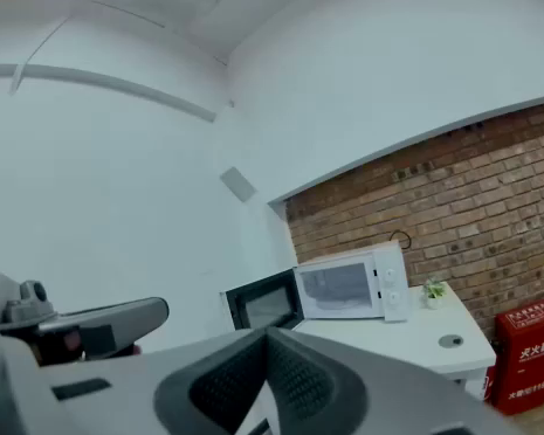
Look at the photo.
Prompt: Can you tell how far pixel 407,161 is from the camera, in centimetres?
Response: 76.9 centimetres

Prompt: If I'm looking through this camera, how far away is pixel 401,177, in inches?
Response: 31.1 inches

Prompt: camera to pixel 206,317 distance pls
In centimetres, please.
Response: 69.7 centimetres

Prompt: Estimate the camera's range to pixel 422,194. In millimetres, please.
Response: 723 millimetres

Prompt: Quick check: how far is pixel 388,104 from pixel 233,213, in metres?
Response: 1.009 metres

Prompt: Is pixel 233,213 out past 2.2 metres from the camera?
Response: Nope

